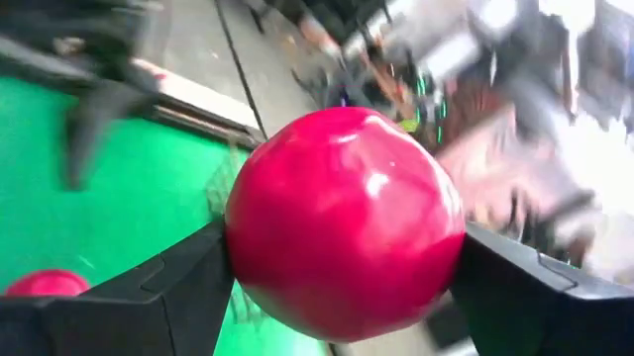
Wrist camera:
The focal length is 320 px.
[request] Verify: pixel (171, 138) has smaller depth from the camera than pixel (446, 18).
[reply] Yes.
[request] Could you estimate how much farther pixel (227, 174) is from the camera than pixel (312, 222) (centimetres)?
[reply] ~56 centimetres.
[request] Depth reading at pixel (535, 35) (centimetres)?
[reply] ~398 centimetres.
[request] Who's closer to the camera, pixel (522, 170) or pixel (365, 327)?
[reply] Pixel (365, 327).
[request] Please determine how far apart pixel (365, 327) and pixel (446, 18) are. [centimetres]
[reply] ~523 centimetres.
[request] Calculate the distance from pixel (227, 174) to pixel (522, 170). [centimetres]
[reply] ~418 centimetres.
